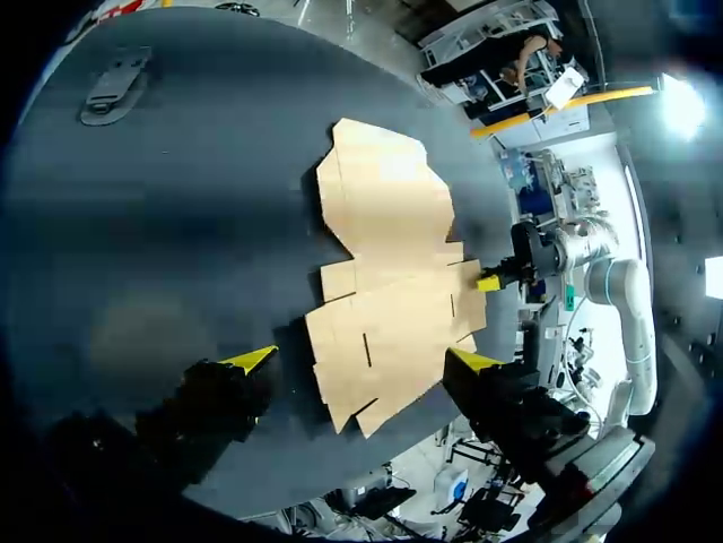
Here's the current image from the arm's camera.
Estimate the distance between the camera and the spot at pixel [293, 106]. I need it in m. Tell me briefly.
Roughly 0.227 m.

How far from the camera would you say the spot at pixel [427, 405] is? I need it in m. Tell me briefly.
Its depth is about 0.333 m.

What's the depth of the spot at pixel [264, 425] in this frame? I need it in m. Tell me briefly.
That's 0.180 m.

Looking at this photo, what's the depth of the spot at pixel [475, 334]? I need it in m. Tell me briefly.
Depth: 0.442 m.

